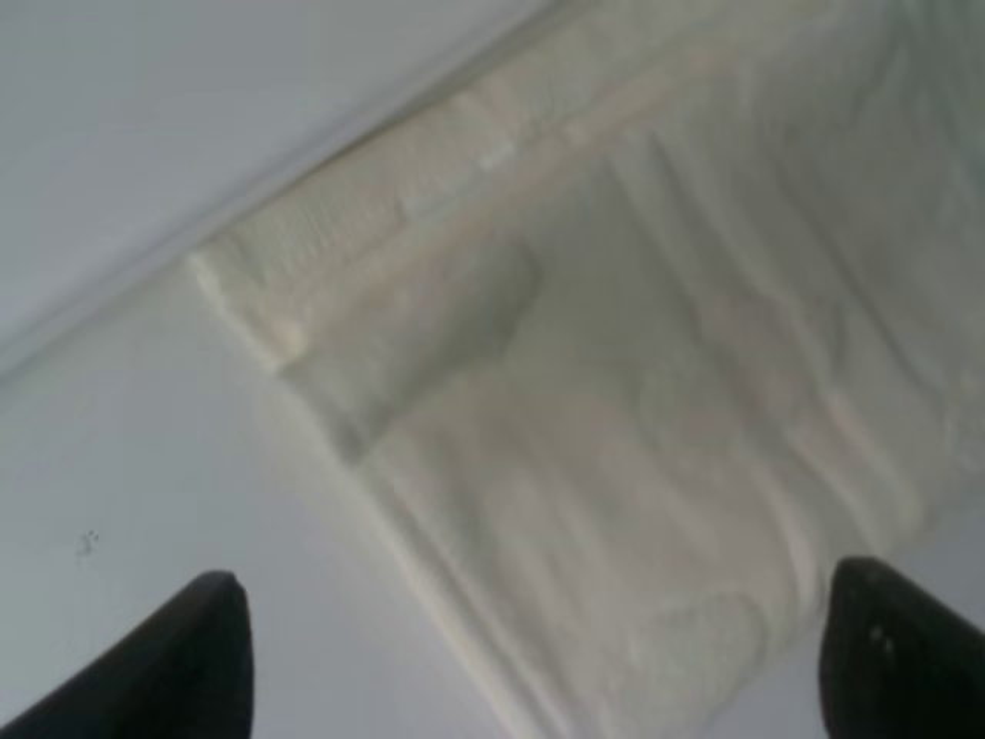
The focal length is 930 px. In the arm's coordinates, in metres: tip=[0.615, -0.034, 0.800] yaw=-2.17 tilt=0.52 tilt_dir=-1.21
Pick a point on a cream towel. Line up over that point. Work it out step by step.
Cream towel: pixel (627, 324)
Spot straight below the gripper: (438, 545)
Offset right in the picture ≈ 0.036 m
Offset up in the picture ≈ 0.041 m
Picture right, in the arm's axes = (cos(yaw), sin(yaw)) = (cos(-2.17), sin(-2.17)) = (-0.564, -0.826)
Picture up, in the arm's axes = (-sin(yaw), cos(yaw)) = (0.826, -0.564)
Move = offset right × picture right + offset up × picture up = 0.036 × (-0.564, -0.826) + 0.041 × (0.826, -0.564) = (0.014, -0.053) m
New position = tip + move = (0.615, -0.034) + (0.014, -0.053) = (0.629, -0.087) m
Distance to move = √(0.014² + (-0.053)²) = 0.055 m
Lined up to begin with (within 0.02 m)? 0.055 ≥ 0.02, so no
